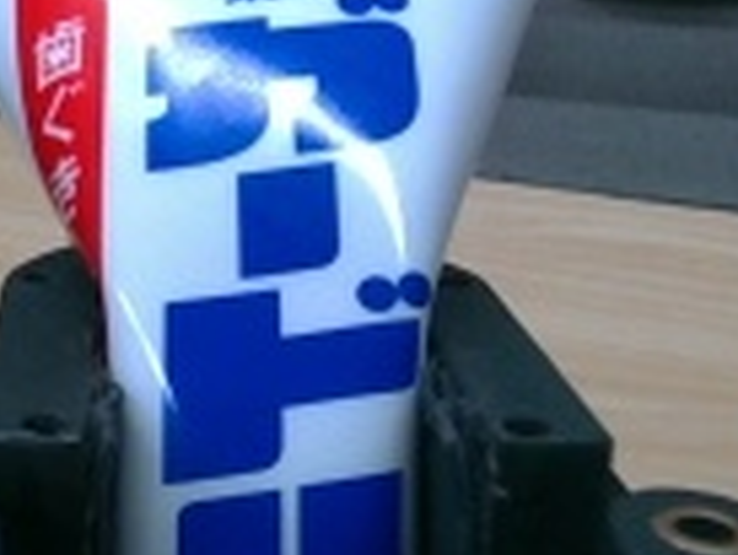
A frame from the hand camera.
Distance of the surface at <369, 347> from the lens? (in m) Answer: The camera is 0.086 meters from the surface at <369, 347>.
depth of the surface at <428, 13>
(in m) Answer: Roughly 0.086 meters from the viewpoint.
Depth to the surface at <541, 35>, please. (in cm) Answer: 165.7 centimeters from the camera.
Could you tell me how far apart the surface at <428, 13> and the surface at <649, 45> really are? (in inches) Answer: I get 62.7 inches.
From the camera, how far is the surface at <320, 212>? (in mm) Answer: It's about 85 millimeters away.
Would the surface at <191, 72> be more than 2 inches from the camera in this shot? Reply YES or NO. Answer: YES
